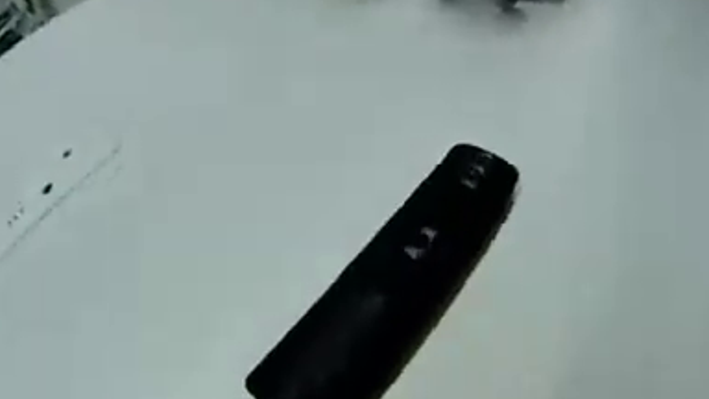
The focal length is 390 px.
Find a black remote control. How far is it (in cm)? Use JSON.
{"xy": [355, 340], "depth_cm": 13.8}
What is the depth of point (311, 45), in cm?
30.0
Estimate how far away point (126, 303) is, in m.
0.17
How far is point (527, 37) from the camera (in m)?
0.30
